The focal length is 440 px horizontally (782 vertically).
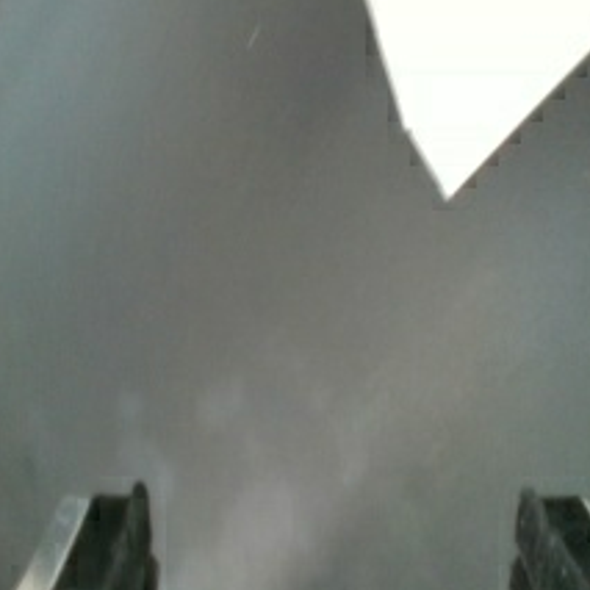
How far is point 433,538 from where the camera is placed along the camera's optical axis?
16.8cm

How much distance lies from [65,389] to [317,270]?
89mm

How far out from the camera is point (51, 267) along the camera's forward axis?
142mm

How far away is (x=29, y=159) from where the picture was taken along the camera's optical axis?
13.5cm

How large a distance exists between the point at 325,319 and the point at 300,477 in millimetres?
37

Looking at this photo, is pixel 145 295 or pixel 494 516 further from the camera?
pixel 494 516

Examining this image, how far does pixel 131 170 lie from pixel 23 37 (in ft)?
0.115

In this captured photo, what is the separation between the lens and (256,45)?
128 mm

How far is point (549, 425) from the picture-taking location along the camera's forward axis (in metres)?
0.157

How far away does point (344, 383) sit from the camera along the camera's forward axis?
0.153m

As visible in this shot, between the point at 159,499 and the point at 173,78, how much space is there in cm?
8.6

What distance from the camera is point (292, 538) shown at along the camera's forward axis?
0.550ft

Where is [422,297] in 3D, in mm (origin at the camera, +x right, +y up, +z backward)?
(43, -1, -146)

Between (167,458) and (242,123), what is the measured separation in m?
0.074

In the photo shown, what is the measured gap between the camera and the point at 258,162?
136mm

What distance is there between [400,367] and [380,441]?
0.059 feet

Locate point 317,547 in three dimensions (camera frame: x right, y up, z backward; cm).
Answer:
(0.9, -5.5, -16.9)

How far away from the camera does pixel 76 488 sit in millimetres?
161

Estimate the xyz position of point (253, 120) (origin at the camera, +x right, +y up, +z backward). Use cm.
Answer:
(-1.3, 3.0, -13.3)

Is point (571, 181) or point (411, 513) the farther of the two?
point (411, 513)
